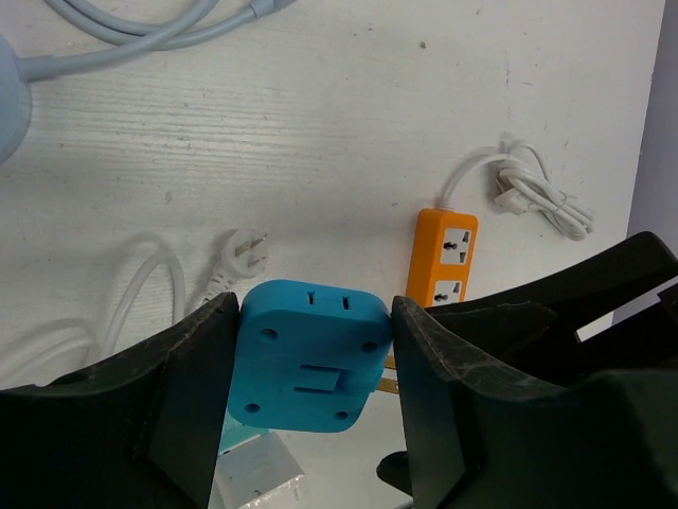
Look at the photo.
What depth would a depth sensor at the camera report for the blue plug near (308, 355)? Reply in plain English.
Seen from the camera, the blue plug near (308, 355) lies at a depth of 5.7 inches.

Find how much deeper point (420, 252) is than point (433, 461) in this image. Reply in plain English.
The additional distance from the camera to point (420, 252), beyond point (433, 461), is 12.1 inches.

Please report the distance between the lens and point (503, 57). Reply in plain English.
The range from the camera to point (503, 57) is 16.2 inches.

